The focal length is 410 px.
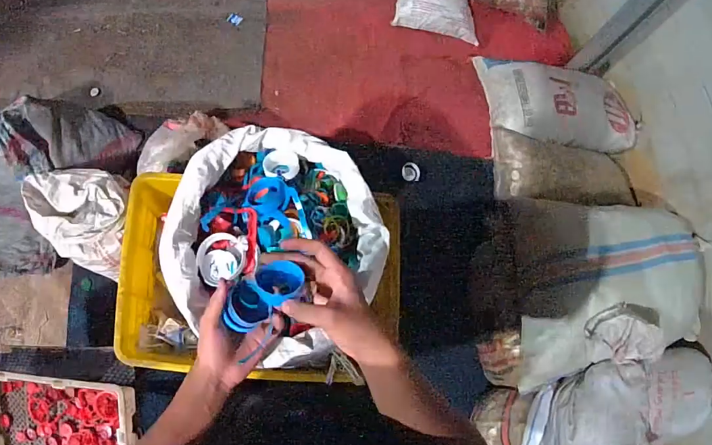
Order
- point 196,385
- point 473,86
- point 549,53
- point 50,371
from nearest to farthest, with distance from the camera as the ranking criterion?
point 196,385, point 50,371, point 473,86, point 549,53

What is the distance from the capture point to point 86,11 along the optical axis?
4.953 ft

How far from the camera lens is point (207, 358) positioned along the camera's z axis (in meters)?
0.45

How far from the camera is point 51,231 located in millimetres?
903

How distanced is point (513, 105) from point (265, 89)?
1.05 m

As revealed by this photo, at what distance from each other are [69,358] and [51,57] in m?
1.48

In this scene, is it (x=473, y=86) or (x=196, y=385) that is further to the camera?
(x=473, y=86)

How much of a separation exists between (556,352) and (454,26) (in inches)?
58.45

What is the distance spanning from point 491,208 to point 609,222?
1.595 feet

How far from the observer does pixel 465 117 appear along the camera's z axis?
66.33 inches

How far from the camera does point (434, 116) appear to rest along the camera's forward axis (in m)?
1.68

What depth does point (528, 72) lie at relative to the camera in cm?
158.6

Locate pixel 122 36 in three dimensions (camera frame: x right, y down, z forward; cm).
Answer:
(-107.8, -89.8, 153.3)

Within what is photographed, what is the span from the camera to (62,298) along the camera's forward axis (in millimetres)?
1181

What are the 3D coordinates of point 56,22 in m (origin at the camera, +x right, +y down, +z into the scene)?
(-1.465, -1.033, 1.431)

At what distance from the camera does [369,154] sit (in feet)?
5.33

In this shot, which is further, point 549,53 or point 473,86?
point 549,53

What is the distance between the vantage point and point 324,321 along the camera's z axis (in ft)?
1.35

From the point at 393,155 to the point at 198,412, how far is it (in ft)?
4.45

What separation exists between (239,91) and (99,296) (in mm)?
1001

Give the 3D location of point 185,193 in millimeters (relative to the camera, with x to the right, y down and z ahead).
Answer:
(-251, -43, 560)

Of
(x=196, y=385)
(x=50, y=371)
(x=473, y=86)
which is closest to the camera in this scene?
(x=196, y=385)
